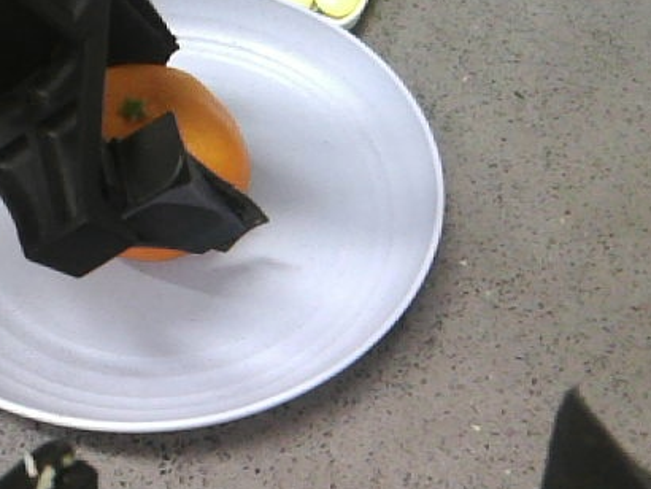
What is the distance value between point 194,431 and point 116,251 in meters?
0.096

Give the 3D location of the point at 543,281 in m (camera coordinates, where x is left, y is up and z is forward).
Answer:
(-0.091, -0.016, 0.331)

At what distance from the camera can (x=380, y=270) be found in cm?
30.6

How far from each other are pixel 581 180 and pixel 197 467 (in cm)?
21.9

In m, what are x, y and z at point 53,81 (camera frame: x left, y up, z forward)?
(0.067, 0.040, 0.194)

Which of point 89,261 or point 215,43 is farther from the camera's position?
point 215,43

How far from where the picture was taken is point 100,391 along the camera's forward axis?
270 mm

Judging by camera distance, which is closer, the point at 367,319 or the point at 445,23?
the point at 367,319

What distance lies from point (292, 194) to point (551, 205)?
11.7 cm

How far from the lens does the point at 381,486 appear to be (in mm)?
269

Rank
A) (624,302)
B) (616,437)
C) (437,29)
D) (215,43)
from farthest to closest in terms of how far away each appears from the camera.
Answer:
(437,29)
(215,43)
(624,302)
(616,437)

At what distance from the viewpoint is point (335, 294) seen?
0.305 metres

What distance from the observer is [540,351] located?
1.016 ft

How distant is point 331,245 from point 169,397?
0.094m

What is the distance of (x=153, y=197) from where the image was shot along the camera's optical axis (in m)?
0.205

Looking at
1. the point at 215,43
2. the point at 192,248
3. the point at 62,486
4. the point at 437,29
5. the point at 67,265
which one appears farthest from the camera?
the point at 437,29

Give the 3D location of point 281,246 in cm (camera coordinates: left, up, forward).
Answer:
(1.8, -0.1, 32.2)

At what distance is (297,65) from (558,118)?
0.427ft

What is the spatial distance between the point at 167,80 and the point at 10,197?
0.107m

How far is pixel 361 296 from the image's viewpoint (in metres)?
0.300

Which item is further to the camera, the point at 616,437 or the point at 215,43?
the point at 215,43

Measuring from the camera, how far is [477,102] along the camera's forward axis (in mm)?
391

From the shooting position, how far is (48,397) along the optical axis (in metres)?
0.260
